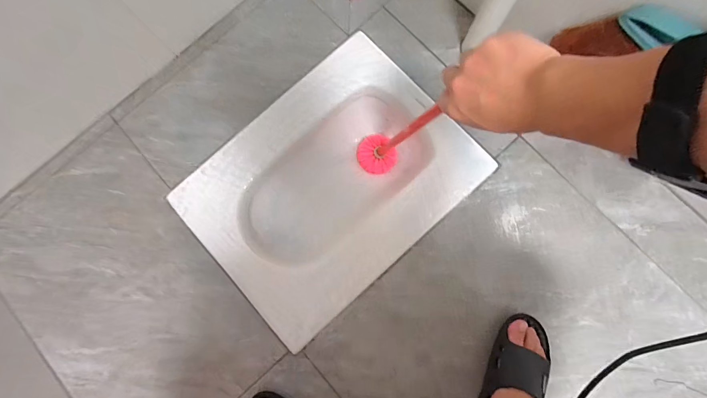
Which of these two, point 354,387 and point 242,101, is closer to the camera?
point 354,387

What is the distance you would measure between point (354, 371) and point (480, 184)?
424mm

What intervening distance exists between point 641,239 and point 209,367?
841 millimetres

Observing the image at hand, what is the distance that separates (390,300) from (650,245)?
0.497 meters

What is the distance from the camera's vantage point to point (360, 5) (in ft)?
2.256

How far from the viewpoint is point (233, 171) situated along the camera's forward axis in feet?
2.093

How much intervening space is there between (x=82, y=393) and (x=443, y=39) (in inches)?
39.18

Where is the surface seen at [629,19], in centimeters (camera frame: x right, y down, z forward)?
(38.0, -24.7, 43.1)

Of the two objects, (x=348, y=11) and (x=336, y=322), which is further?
(x=348, y=11)

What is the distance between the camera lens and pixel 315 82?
657 millimetres

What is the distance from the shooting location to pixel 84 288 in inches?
24.10

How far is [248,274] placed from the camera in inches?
23.77

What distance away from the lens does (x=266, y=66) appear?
0.685 m

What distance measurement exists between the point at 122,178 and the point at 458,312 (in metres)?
0.717

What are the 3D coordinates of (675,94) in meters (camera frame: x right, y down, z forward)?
(0.160, -0.052, 0.156)

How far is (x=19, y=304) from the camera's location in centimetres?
60.0

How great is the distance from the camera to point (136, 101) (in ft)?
2.171

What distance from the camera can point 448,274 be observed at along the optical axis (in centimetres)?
59.1

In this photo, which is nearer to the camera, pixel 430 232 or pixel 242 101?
pixel 430 232

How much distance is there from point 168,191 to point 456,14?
711mm

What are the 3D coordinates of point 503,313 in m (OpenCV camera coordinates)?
(0.280, 0.213, 0.581)
